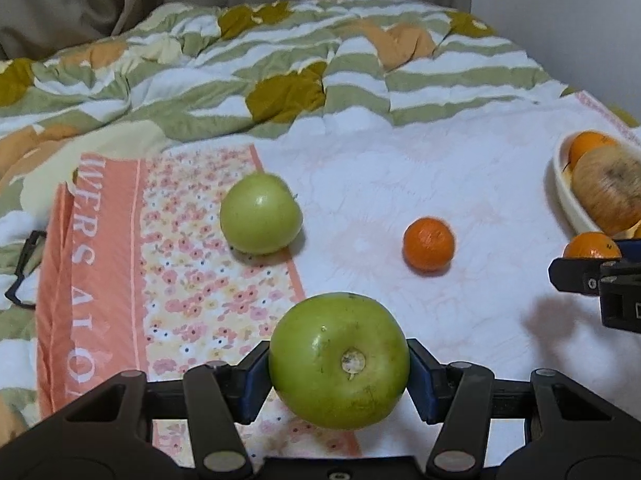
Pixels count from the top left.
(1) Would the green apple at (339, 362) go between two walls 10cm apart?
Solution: Yes.
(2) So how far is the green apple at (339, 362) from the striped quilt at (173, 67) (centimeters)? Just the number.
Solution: 82.7
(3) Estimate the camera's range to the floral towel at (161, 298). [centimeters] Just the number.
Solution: 24.8
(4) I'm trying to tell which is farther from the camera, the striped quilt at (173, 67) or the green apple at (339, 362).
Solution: striped quilt
